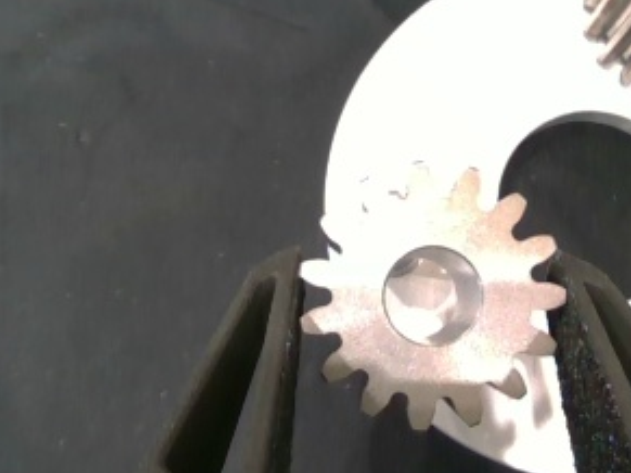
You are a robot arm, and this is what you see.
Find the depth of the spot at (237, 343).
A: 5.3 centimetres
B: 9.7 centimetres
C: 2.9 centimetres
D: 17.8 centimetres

B

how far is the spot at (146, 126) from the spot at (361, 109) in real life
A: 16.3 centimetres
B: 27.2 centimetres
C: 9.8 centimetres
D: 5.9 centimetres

D

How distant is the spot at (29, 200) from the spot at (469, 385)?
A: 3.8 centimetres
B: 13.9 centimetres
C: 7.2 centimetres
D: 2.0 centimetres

B

